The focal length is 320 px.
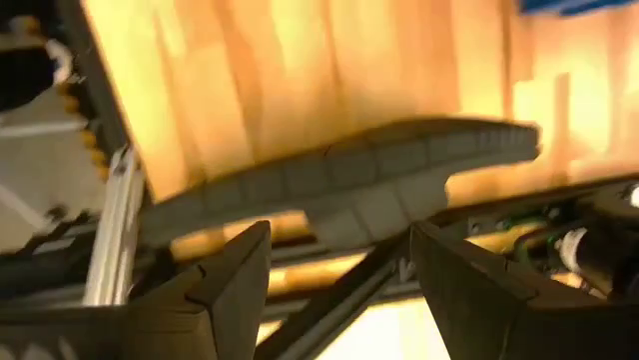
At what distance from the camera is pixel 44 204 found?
3.611ft

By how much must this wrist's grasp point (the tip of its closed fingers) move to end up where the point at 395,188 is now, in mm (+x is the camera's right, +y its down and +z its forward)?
(31, -13, 66)

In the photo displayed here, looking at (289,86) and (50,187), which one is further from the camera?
(50,187)

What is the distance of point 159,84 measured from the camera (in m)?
0.261

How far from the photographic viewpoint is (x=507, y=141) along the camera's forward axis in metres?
0.164

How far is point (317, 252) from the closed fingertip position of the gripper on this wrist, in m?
0.186

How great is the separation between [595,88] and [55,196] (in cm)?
139.6

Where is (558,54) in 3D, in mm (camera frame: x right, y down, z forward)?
(186, -96, 249)

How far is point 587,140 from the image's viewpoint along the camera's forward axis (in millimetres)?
265

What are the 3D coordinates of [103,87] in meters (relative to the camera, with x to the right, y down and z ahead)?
(-0.174, -0.074, 0.262)

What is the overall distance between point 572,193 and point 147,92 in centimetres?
35.0

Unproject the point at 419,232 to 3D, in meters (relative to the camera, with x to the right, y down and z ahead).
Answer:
(0.031, 0.017, 0.100)

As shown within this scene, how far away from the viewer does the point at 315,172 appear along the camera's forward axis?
179mm

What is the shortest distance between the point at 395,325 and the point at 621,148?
24.5cm

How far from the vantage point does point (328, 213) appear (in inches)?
7.39

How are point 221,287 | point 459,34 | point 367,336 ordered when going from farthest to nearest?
point 367,336, point 459,34, point 221,287

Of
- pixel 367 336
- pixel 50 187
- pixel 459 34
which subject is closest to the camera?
pixel 459 34

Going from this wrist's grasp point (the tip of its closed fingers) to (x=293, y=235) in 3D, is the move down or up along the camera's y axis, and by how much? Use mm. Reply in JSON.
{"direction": "down", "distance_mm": 33}

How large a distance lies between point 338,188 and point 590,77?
0.759 ft

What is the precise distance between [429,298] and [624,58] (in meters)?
0.285

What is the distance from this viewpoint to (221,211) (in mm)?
207

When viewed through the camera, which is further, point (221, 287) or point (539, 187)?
point (539, 187)

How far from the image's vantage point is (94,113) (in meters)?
0.270

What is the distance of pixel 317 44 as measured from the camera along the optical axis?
0.824 feet

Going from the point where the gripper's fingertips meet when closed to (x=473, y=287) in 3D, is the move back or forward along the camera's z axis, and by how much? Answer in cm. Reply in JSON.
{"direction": "back", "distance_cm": 3.6}

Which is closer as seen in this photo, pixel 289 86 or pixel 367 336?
pixel 289 86

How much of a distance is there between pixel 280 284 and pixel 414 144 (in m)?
0.197
